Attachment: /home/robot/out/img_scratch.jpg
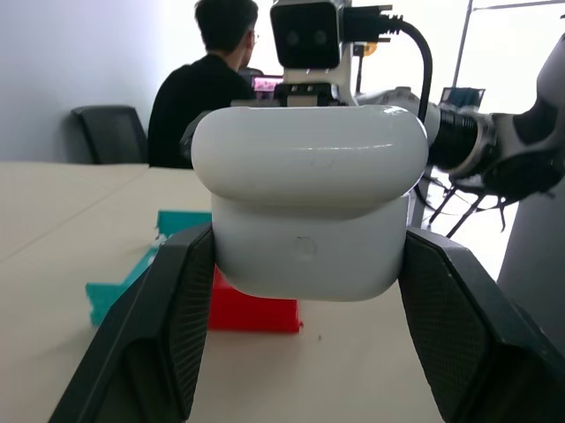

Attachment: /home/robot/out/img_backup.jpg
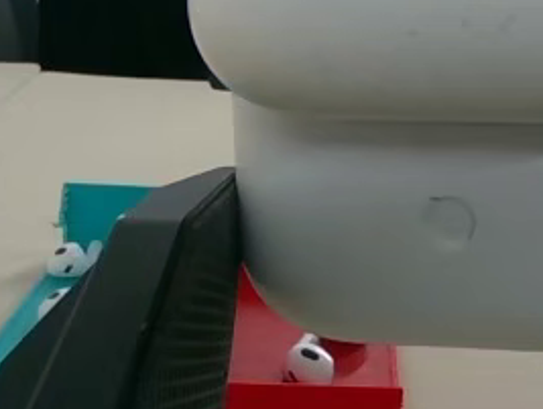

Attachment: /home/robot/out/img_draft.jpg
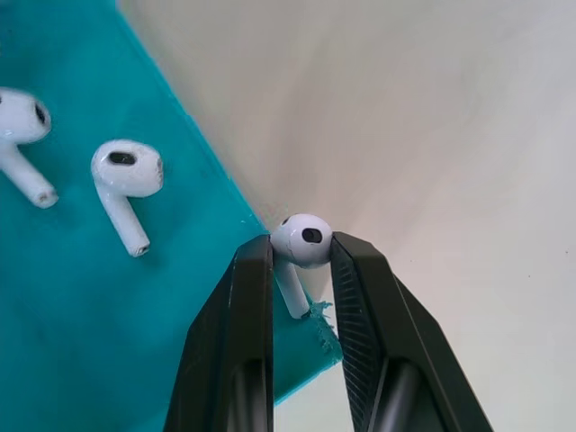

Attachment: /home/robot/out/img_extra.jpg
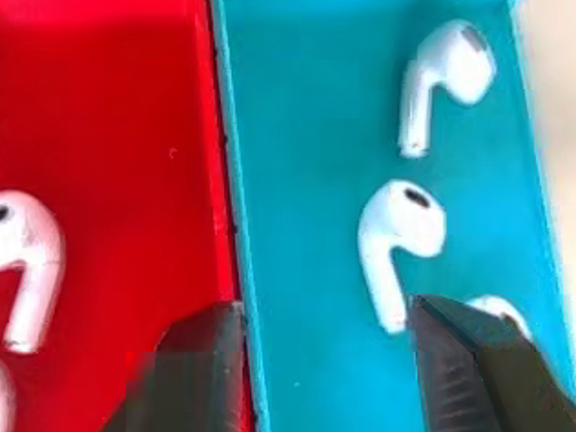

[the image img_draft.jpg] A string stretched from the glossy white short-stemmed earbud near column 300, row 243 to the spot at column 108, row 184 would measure 6.0 cm.
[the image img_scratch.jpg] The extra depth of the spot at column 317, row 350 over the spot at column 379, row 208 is 18.6 cm.
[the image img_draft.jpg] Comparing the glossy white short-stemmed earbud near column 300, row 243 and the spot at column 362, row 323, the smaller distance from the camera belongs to the spot at column 362, row 323.
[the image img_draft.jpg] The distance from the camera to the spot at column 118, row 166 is 10.4 cm.
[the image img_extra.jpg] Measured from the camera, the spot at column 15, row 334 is 16.6 cm away.
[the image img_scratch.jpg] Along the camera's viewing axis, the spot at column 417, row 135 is 7.7 cm out.
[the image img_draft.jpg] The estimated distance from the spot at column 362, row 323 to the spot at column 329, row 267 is 5.3 cm.
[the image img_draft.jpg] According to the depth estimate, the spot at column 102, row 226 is 11.7 cm from the camera.
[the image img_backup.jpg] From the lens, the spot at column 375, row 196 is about 8.6 cm away.
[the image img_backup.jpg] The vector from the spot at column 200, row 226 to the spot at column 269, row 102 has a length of 1.5 cm.
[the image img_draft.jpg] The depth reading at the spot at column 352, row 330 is 7.4 cm.
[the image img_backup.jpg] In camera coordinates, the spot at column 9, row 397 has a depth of 6.6 cm.
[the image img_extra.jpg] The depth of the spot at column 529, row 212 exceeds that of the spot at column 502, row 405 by 12.1 cm.
